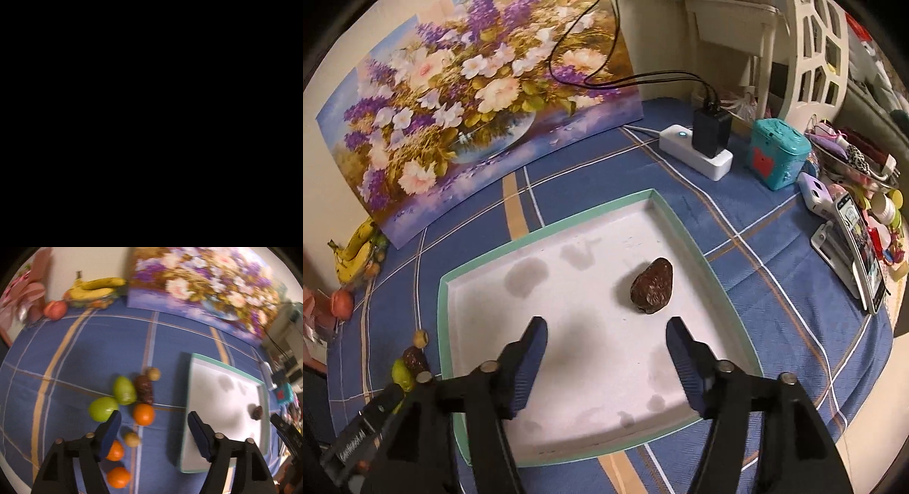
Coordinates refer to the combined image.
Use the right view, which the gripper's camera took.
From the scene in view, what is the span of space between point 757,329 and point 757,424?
3.74 inches

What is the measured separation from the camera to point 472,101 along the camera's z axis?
26.0 cm

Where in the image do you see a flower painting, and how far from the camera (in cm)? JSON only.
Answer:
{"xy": [469, 99], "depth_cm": 25.6}

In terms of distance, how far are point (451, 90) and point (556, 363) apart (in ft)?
1.362

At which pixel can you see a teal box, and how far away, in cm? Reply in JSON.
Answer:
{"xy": [778, 152], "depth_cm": 21.4}

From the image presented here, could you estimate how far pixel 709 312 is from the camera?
203mm

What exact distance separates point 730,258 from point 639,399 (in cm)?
16.9

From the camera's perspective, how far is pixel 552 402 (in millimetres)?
185

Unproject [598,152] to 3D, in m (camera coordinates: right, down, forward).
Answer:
(-0.011, -0.180, 0.354)

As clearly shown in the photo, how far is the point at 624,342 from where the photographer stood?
0.204 metres

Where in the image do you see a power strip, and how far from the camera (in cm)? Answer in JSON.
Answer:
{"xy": [707, 165], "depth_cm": 27.9}

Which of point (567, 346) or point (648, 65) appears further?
point (648, 65)

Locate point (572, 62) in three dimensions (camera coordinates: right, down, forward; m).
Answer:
(-0.054, -0.325, 0.276)

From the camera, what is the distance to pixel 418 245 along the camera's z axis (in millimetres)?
333

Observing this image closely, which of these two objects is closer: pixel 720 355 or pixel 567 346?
pixel 720 355

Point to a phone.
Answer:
[860, 247]

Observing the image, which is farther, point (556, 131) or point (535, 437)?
point (556, 131)

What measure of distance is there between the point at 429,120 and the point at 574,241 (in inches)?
12.73

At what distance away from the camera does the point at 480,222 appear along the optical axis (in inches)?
12.55

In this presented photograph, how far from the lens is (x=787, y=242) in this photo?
22.0 cm

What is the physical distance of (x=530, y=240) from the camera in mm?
256
